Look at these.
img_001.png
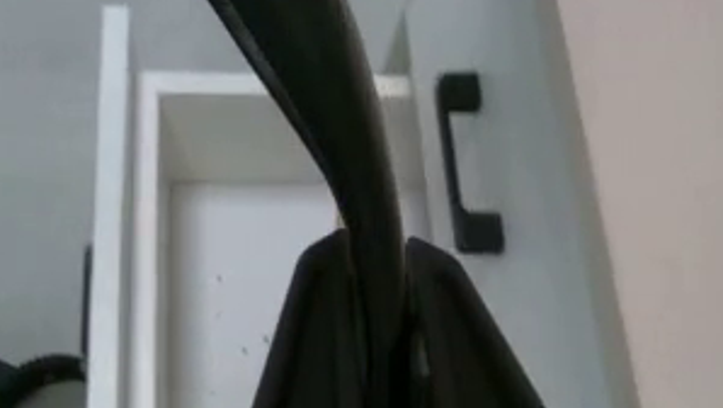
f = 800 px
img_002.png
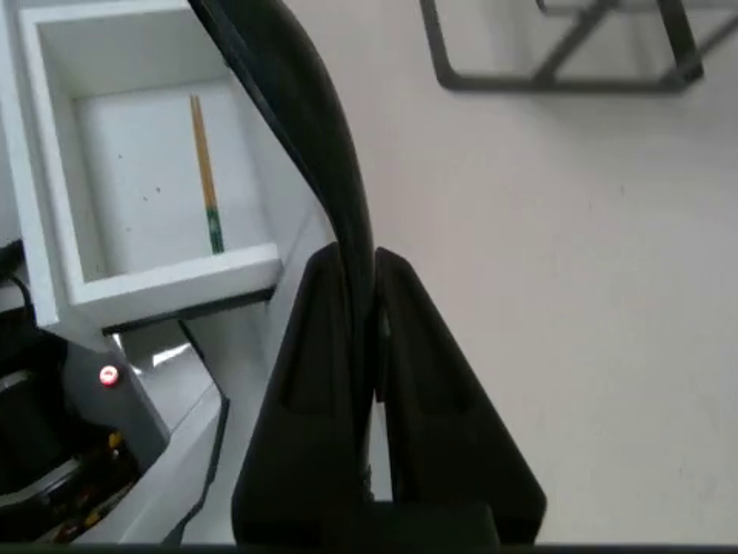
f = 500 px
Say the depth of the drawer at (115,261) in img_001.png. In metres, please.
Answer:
0.477 metres
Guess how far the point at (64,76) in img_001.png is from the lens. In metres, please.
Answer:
1.136 metres
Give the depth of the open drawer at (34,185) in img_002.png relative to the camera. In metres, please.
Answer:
0.418 metres
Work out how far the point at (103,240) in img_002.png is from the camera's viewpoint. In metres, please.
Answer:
0.582 metres
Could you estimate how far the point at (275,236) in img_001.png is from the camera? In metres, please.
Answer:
0.672 metres
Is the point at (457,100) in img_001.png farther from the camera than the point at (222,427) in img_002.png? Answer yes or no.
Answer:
No
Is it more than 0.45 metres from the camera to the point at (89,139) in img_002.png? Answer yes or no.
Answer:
Yes
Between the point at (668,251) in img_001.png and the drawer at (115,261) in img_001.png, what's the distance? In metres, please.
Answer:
0.339 metres
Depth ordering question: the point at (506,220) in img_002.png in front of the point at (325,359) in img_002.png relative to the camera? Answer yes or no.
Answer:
No
